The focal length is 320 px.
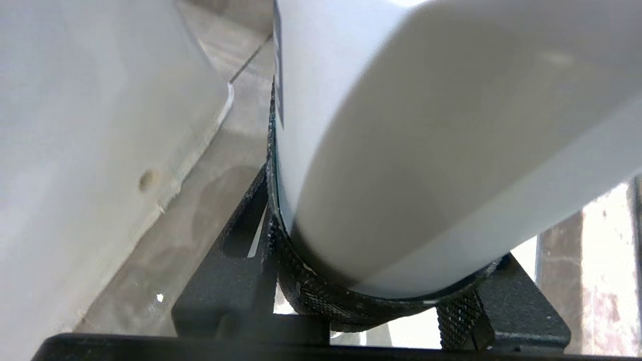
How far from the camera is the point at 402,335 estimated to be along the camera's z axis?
22.7 cm
